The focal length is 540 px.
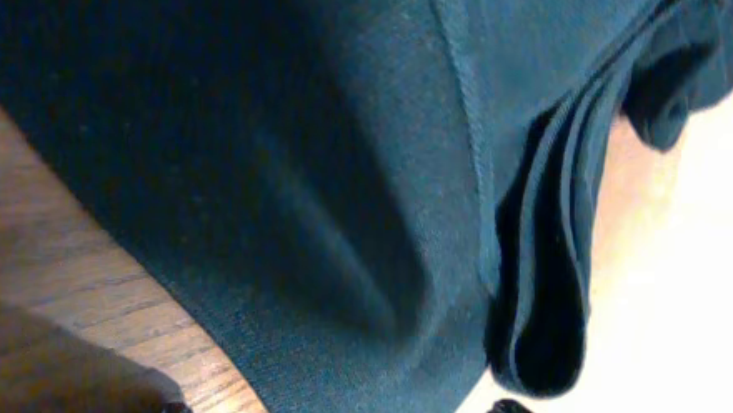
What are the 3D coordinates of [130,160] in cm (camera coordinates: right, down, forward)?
(-3.3, -0.6, 7.5)

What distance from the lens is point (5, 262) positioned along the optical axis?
65 millimetres

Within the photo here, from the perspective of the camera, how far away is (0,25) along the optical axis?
6.0cm

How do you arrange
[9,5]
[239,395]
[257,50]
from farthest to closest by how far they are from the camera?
1. [239,395]
2. [257,50]
3. [9,5]

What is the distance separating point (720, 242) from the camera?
2.046 feet

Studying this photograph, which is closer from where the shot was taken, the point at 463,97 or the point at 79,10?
the point at 79,10

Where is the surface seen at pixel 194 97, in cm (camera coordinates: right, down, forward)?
(-2.5, -1.6, 7.8)

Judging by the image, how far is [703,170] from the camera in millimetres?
621

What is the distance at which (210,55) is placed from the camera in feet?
0.26

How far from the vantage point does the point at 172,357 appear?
0.292 feet

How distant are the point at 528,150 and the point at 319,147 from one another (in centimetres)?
8.1

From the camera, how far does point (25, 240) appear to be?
6.6 cm

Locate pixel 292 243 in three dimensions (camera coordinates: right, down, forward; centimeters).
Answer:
(-1.3, 0.7, 9.8)

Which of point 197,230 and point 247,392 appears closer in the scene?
point 197,230

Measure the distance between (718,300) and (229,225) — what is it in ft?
2.30

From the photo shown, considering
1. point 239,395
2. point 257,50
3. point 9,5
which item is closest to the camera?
point 9,5

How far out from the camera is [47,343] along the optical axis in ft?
0.23

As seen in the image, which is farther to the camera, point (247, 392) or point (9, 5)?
point (247, 392)

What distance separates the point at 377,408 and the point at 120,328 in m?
0.08

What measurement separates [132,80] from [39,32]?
0.01 meters

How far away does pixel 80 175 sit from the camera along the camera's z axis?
0.07 meters

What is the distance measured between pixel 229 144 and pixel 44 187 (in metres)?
0.03
